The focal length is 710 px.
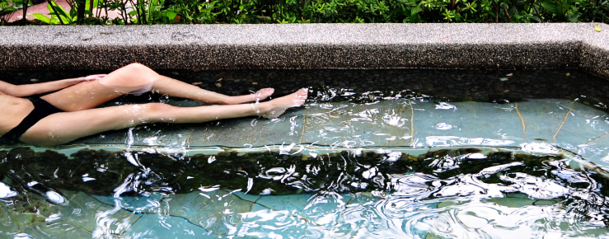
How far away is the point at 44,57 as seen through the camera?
4132 millimetres

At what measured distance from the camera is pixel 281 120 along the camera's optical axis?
3626mm

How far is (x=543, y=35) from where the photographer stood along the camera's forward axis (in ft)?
13.2

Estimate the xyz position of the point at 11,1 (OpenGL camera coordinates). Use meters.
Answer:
(-1.94, 0.79, -4.64)

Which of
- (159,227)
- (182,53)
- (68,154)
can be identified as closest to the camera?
(159,227)

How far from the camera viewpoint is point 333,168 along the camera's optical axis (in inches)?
127

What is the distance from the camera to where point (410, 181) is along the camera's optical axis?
10.2 feet

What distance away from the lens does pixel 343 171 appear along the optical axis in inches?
125

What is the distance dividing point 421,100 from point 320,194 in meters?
1.03

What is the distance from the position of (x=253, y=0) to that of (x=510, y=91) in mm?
1702

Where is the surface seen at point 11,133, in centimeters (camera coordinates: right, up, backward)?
(-146, -7, -351)

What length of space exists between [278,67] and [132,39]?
884 mm

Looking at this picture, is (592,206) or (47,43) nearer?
(592,206)

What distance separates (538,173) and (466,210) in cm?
47

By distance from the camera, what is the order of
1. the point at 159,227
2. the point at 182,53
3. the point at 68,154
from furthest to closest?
the point at 182,53, the point at 68,154, the point at 159,227

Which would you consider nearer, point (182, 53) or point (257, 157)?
point (257, 157)

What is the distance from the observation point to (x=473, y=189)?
9.95 feet

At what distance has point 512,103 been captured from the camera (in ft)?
12.3

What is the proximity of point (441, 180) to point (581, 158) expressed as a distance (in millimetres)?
686

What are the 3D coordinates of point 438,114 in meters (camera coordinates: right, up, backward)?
(0.69, 0.02, -3.65)

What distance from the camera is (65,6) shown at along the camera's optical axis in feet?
19.7

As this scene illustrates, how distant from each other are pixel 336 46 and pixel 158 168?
1.29 metres

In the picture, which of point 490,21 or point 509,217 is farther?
point 490,21
